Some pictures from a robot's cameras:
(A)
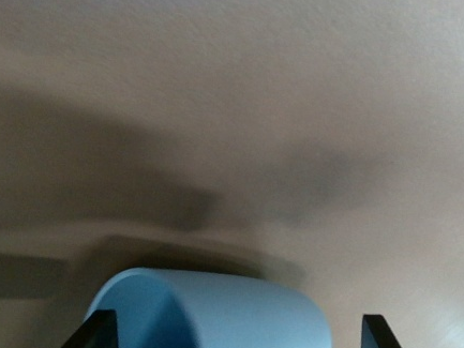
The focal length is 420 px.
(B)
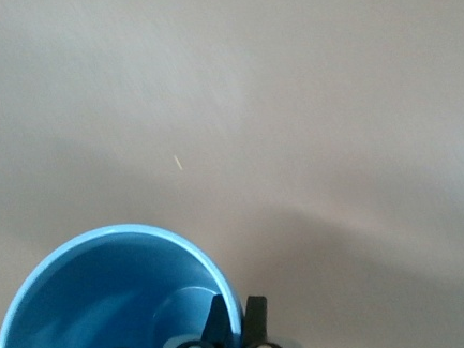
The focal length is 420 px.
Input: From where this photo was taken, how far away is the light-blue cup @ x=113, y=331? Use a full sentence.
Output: The camera sees the light-blue cup @ x=113, y=331 at a depth of 18.6cm.
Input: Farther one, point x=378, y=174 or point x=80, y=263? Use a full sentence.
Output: Out of point x=378, y=174 and point x=80, y=263, the one further from the camera is point x=378, y=174.
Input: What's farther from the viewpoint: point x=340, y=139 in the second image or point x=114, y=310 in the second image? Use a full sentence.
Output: Seen from the camera, of point x=340, y=139 in the second image and point x=114, y=310 in the second image the further one is point x=340, y=139 in the second image.
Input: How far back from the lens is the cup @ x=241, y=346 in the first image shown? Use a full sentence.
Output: The cup @ x=241, y=346 in the first image shown has a depth from the camera of 14.9cm.
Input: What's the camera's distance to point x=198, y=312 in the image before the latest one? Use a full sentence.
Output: The range from the camera to point x=198, y=312 in the image before the latest one is 14.4cm.
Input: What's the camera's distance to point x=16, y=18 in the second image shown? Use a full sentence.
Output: The range from the camera to point x=16, y=18 in the second image shown is 30.8cm.
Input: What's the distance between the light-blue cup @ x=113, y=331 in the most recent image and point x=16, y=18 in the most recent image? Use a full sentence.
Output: Measured point to point, the light-blue cup @ x=113, y=331 in the most recent image and point x=16, y=18 in the most recent image are 24.0cm apart.
